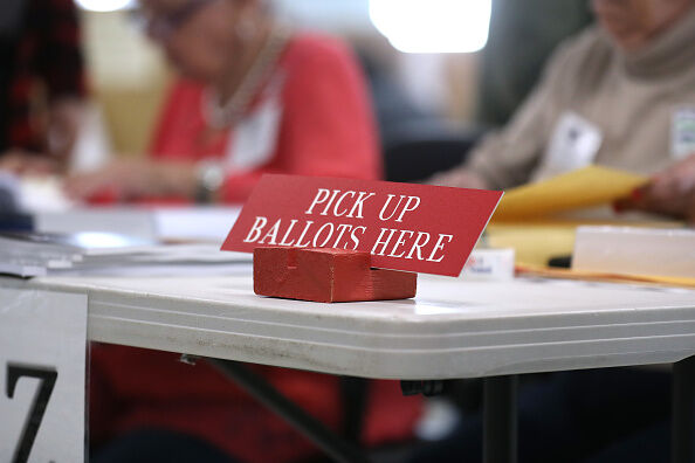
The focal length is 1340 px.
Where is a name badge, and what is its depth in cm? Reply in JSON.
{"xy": [255, 137], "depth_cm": 226.6}
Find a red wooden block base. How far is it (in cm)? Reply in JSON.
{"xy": [327, 276], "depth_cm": 110.2}
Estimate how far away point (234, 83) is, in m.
2.353
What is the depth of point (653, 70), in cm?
178.5
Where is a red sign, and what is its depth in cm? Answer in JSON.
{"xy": [367, 220], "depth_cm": 114.4}
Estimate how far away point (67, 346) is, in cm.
118.7
